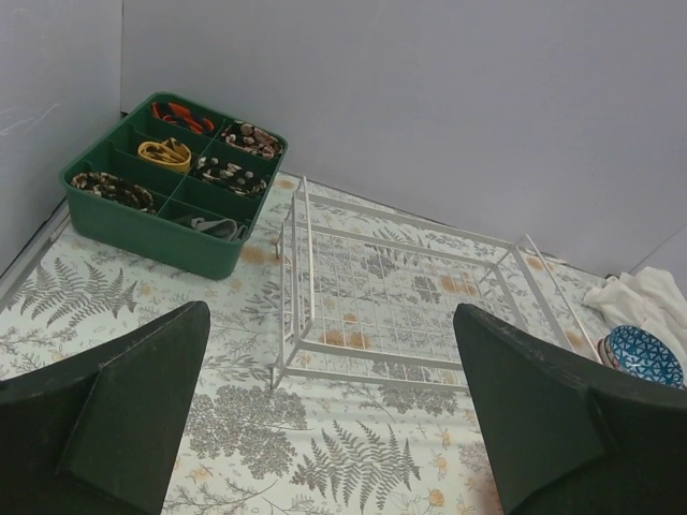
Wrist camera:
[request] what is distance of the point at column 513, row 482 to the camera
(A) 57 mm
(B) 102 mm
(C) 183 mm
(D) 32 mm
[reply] B
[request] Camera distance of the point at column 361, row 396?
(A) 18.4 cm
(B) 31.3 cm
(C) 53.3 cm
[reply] C
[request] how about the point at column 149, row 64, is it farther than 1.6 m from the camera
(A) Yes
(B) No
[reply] B
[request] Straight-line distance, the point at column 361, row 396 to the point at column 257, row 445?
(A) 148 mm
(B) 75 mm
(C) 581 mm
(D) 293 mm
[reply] A
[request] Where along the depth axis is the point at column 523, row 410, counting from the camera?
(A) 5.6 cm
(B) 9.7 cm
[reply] B
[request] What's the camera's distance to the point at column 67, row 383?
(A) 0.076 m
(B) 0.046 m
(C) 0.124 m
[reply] A
